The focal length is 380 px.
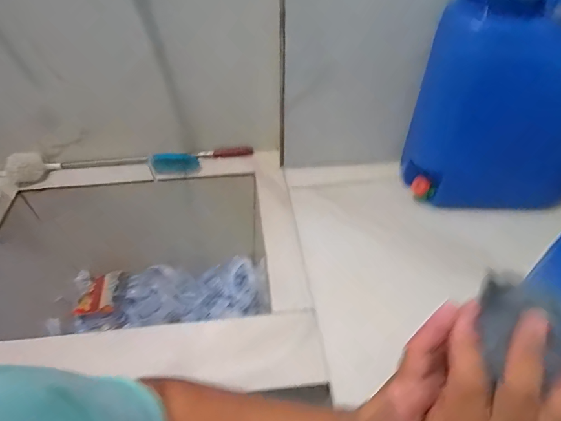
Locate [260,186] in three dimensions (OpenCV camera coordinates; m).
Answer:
(-0.053, -0.060, 0.957)

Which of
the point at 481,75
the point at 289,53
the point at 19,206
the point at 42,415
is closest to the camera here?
the point at 42,415

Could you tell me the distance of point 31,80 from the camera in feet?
2.590

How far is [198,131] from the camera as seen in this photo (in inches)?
41.18

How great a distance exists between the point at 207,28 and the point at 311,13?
8.62 inches

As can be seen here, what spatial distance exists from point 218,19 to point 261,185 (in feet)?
1.252

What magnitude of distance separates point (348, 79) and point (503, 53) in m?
0.308

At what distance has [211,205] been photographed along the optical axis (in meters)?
1.105

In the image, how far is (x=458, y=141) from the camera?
0.771 m

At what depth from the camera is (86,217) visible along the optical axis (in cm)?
95.2

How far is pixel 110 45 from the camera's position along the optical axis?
0.897 m

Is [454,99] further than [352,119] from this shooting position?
No

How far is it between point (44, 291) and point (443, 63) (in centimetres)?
107.9

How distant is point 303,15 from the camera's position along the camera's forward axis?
745 millimetres

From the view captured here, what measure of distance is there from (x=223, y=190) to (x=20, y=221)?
510 mm

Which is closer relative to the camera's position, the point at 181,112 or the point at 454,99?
the point at 454,99

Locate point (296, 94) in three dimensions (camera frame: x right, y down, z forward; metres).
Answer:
(0.034, -0.257, 0.851)

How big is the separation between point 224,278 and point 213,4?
721 mm

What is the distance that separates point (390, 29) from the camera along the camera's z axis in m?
0.835

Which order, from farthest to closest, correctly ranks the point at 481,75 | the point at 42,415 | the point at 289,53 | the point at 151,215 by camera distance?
1. the point at 151,215
2. the point at 289,53
3. the point at 481,75
4. the point at 42,415

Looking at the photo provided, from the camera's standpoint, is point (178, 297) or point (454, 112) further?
point (178, 297)

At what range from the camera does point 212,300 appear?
112.4cm

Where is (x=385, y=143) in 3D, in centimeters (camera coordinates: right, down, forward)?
(25.5, -16.4, 94.8)
